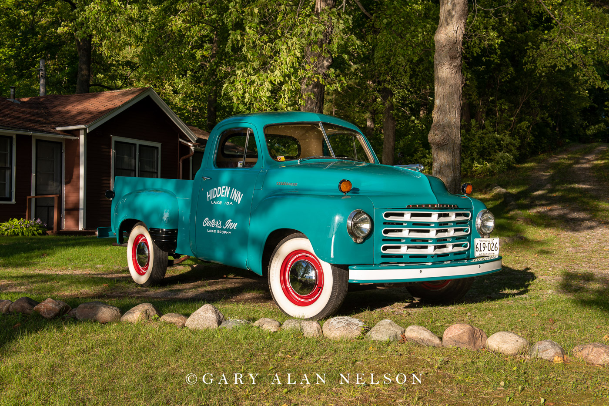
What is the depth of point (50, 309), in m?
5.105
